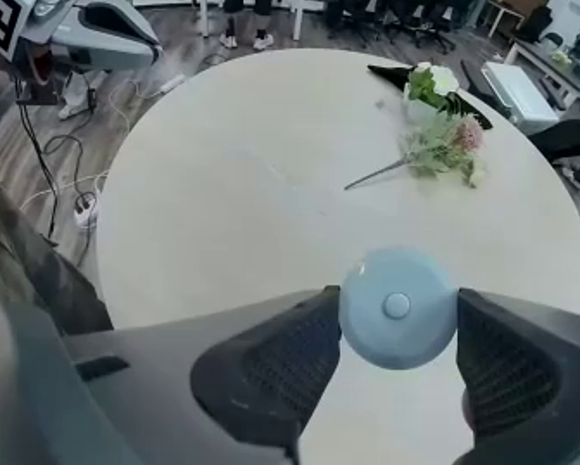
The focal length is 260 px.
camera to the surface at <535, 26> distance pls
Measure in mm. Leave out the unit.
2279

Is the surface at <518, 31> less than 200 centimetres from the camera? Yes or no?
no

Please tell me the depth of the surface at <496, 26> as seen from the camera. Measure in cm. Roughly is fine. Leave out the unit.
305

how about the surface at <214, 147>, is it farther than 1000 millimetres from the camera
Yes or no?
no

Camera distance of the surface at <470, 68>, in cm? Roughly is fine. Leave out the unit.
77

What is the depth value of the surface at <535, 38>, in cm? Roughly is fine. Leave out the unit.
242

